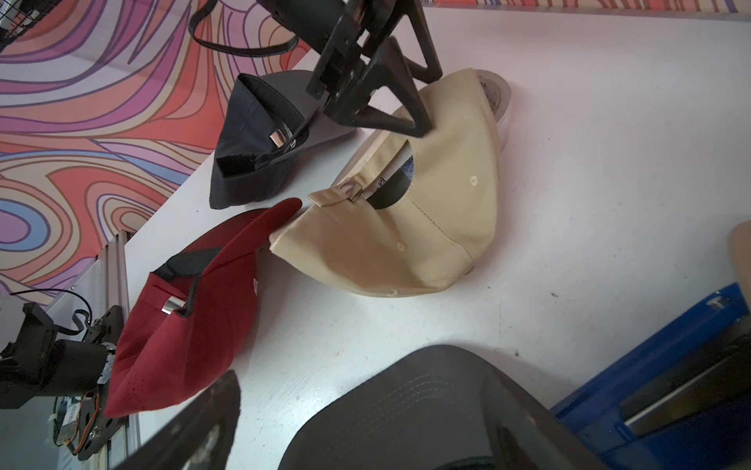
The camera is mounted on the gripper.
1. Does nudging the dark grey cap at (406, 399) toward the right edge of the picture mean closing in on the black cap at (252, 162) sideways?
a. yes
b. no
b.
2. If you kept only the pixel columns with index above width / 2, would the black cap at (252, 162) still be visible?
a. no
b. yes
a.
3. Starting at the camera, which would the arm touch after the longer straight move, the dark grey cap at (406, 399) or the black cap at (252, 162)?
a. the black cap
b. the dark grey cap
a.
